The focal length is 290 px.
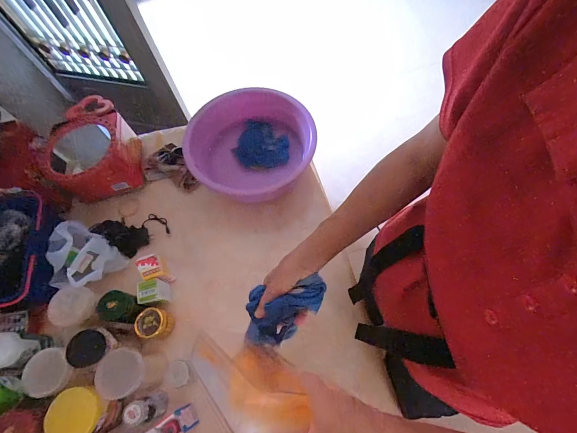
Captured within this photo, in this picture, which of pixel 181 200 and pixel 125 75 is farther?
pixel 125 75

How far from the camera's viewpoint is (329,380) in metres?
0.63

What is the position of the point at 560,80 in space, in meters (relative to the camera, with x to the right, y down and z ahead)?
(0.185, -0.092, 0.200)

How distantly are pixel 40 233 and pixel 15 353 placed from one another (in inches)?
11.36

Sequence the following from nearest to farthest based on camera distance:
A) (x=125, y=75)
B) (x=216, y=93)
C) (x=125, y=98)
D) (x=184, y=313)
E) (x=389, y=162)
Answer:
(x=389, y=162)
(x=184, y=313)
(x=125, y=75)
(x=125, y=98)
(x=216, y=93)

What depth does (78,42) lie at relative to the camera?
95.1 cm

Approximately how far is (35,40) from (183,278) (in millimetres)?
964

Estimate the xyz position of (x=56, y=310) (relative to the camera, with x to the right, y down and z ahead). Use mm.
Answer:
(-460, 187, 581)

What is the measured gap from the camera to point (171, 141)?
2.981 feet

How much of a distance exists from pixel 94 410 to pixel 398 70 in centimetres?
117.0

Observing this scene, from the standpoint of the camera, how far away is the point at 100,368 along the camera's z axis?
57.5cm

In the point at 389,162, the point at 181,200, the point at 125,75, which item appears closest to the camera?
the point at 389,162

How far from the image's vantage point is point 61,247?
622mm

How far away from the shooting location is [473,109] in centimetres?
23.5

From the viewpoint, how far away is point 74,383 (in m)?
0.55

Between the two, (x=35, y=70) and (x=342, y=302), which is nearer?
(x=342, y=302)

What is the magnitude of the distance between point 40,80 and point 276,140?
1.00 m

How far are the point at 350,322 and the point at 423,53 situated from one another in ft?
2.86

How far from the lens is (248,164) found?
33.13 inches

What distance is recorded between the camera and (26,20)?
35.59 inches

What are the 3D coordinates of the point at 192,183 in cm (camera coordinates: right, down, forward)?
(-27.2, -9.4, 82.9)

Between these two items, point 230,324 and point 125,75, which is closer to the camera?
point 230,324

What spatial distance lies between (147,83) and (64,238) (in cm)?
71.2
